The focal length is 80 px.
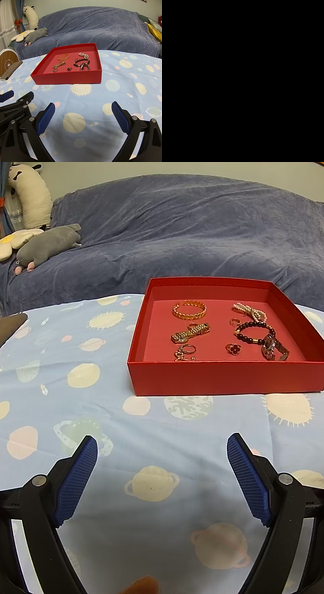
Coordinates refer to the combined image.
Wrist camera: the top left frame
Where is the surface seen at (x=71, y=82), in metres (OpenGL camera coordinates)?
(-0.031, -0.003, -0.235)

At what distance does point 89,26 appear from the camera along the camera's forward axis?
0.926m

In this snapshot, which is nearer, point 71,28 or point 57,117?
point 57,117

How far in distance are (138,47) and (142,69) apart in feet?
2.168

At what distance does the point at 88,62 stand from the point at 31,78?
0.267 meters

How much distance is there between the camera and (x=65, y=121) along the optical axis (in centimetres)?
15.8

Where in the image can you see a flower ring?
[69,68]

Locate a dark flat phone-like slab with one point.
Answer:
(12, 70)

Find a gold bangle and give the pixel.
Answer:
(63, 57)

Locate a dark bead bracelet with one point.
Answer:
(81,62)

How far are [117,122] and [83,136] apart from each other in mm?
81

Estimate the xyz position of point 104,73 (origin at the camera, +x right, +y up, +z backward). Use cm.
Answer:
(8.2, 2.5, -26.0)

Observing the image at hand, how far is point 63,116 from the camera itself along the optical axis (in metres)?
0.169

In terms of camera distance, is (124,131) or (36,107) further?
(36,107)

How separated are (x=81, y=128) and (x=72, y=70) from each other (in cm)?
21.0

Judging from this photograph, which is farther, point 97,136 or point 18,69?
point 18,69

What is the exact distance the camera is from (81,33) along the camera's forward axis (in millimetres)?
781

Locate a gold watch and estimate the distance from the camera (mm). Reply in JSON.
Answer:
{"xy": [59, 65], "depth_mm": 326}

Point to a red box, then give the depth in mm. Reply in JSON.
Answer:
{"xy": [67, 78], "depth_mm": 226}

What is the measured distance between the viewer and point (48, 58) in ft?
1.142

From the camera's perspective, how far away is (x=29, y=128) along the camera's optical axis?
0.049 m

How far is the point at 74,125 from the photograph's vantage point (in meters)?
0.150

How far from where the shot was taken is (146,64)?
0.273 meters
